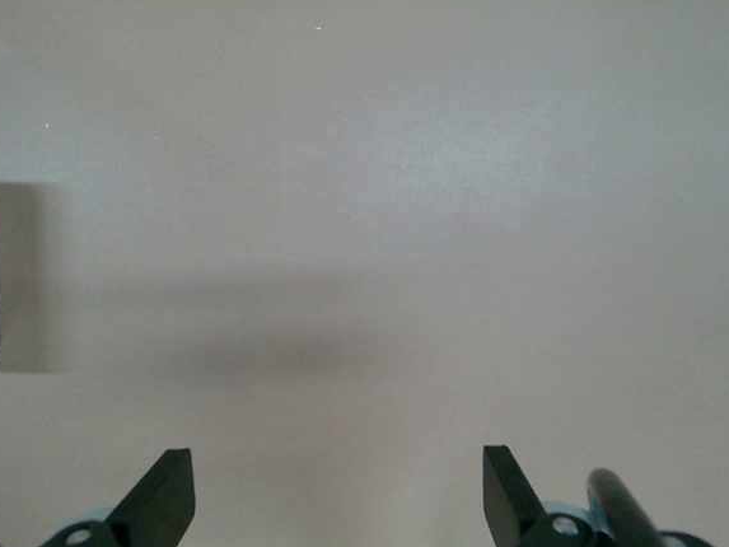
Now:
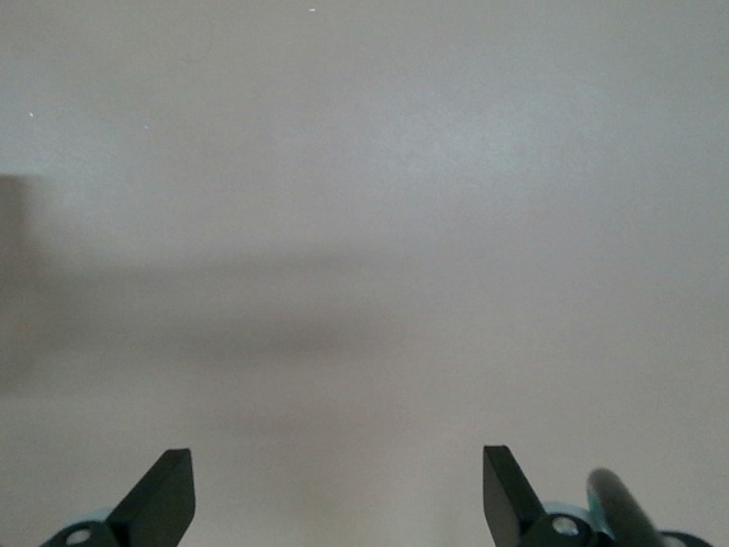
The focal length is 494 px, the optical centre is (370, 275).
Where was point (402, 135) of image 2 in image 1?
[403, 147]
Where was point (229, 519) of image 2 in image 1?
[230, 524]
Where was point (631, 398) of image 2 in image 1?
[626, 404]
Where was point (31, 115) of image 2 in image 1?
[46, 125]
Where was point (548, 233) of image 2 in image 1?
[544, 242]
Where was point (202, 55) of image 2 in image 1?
[213, 70]
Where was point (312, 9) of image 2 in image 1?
[318, 27]
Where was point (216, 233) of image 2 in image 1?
[223, 240]
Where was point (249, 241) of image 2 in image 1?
[255, 248]
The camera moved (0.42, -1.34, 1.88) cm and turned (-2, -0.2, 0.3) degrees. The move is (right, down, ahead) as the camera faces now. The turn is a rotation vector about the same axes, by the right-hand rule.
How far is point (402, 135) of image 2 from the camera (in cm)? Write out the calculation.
Match in image 1: (403, 147)
Lens distortion: small
With the camera's turn undone = (403, 147) rotated by (2, 0.2, -0.3) degrees = (404, 128)
Parallax in y = 128 - 135 = -7 px, too small to triangulate
Estimated depth ≈ 59.0 cm
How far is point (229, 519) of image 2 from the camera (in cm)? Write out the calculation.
Match in image 1: (230, 524)
Lens distortion: small
With the camera's turn undone = (230, 524) rotated by (2, 0.2, -0.3) degrees = (235, 503)
Parallax in y = 503 - 519 = -16 px
Pixels from centre = 503 - 275 = 228 px
Depth = (focal length × move down - pixels from centre × move ahead) / parallax = (494 × (-1.34) - 228 × 1.88) / (-16) = (-661.96 - 428.64) / (-16) = -1090.6 / (-16) = 68.2 cm
